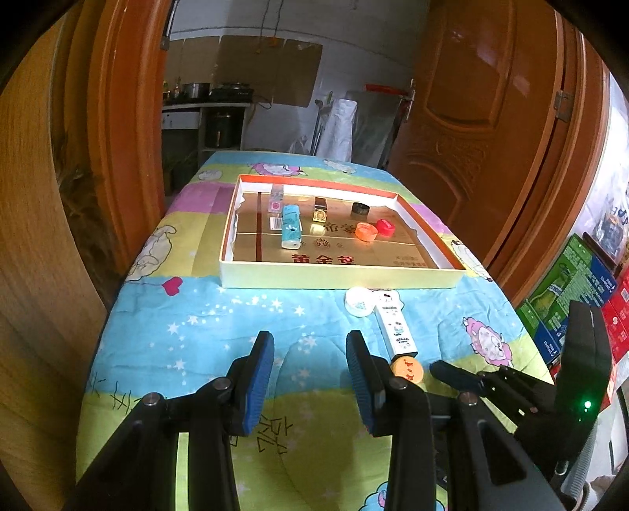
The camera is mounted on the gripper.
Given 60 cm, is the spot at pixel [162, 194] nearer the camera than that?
yes

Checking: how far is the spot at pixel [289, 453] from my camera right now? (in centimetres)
~12.7 cm

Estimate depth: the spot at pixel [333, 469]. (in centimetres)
~12.2 cm

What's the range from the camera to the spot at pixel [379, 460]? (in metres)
~0.129 m

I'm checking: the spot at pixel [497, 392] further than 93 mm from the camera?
yes

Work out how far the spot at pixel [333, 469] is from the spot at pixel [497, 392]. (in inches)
~5.5 in

